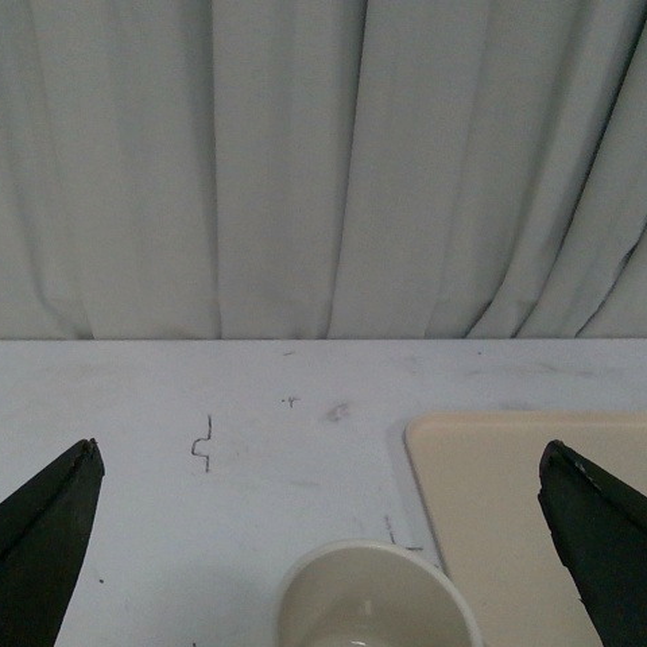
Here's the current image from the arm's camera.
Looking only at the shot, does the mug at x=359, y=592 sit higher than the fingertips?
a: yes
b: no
b
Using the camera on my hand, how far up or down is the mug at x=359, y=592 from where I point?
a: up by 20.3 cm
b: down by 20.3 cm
b
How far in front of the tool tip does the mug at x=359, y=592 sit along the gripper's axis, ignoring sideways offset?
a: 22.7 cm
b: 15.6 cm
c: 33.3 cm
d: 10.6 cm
d
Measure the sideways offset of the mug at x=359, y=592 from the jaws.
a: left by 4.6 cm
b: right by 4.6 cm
b
